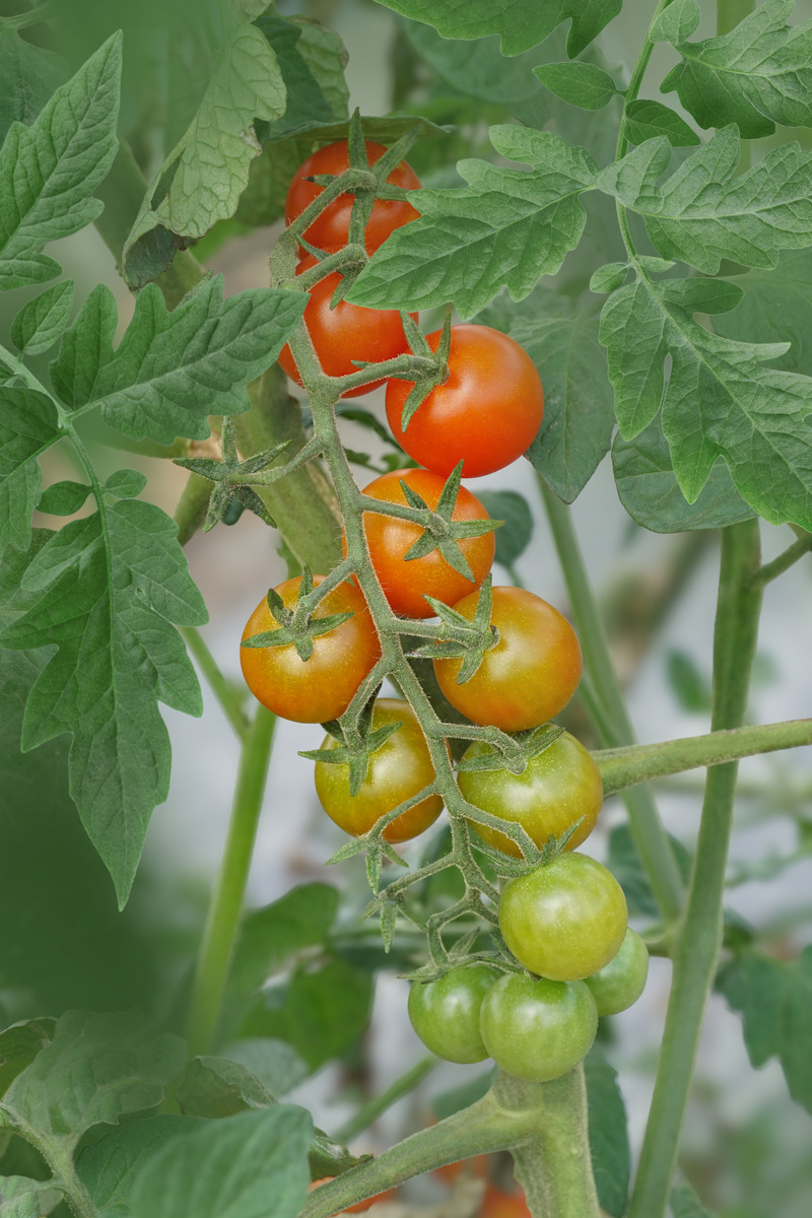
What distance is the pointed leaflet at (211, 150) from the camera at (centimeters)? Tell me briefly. It's about 30 centimetres away.
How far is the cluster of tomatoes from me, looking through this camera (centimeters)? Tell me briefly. Roughly 29 centimetres.
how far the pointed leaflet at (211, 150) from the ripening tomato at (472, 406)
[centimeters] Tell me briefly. Around 7 centimetres, point to point.
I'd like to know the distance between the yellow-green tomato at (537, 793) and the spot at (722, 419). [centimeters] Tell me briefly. It comes to 8 centimetres.
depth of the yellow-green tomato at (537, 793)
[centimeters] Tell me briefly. Depth: 30 centimetres.
